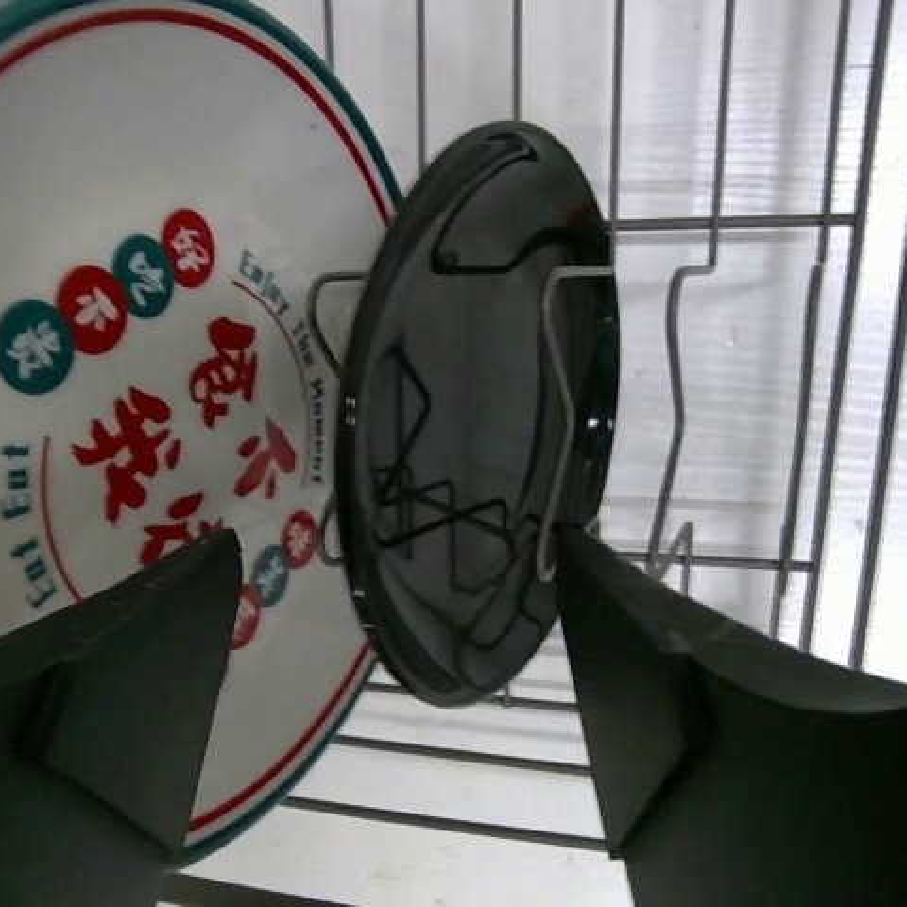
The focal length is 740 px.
> my fingertips and the white plate seen at (72, 142), less than 39 mm apart? True or false?
False
